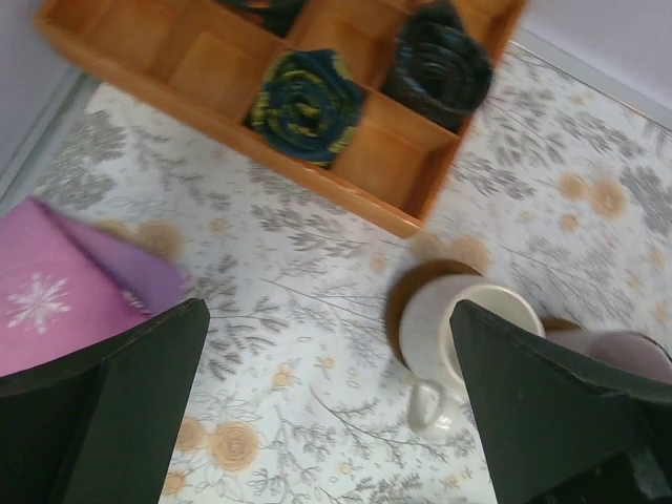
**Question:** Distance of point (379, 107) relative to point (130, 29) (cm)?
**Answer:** 23.3 centimeters

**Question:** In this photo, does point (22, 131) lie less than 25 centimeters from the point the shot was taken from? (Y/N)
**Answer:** N

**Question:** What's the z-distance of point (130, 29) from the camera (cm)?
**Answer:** 36.0 centimeters

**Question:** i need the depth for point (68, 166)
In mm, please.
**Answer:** 344 millimeters

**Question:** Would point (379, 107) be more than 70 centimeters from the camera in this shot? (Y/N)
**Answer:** N

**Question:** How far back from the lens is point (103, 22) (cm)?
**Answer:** 35.4 centimeters

